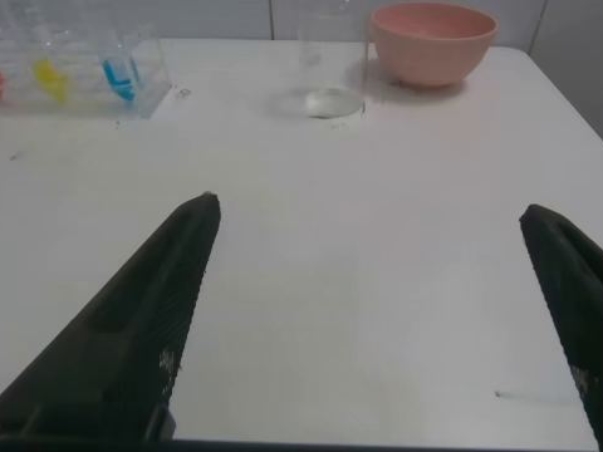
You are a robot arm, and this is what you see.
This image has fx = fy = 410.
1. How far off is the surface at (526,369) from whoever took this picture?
Approx. 22.5 cm
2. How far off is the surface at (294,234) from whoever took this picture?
Approx. 31.7 cm
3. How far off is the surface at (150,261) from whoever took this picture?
Approx. 9.4 cm
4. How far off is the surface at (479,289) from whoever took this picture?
Approx. 27.0 cm
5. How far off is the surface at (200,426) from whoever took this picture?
Approx. 21.5 cm
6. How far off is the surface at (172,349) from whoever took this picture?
Approx. 9.0 cm
